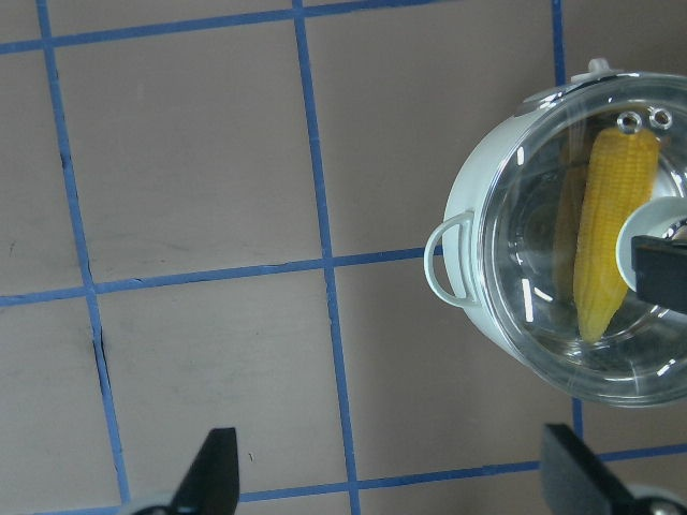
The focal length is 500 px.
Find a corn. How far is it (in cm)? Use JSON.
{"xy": [624, 160], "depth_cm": 39.1}
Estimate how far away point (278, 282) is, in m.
0.496
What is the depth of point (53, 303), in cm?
49.7
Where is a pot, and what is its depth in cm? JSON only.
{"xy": [497, 260], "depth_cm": 36.6}
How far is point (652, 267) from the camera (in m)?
0.260
